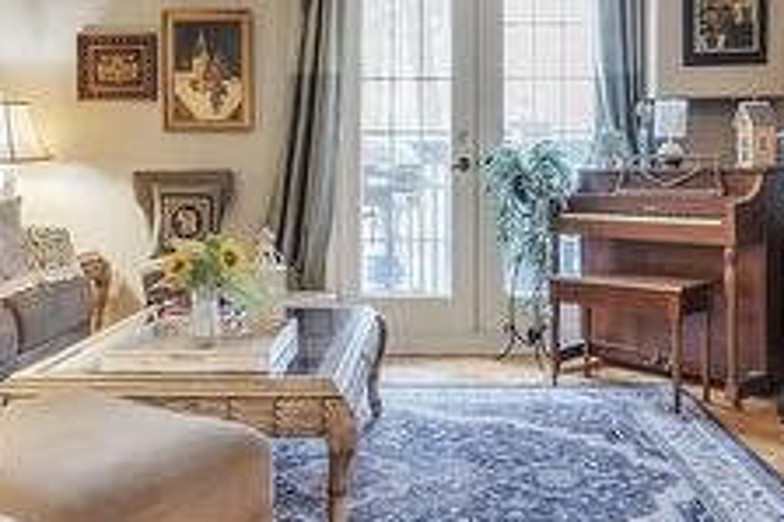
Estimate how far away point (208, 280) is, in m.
2.916
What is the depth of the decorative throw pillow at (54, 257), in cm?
457.8
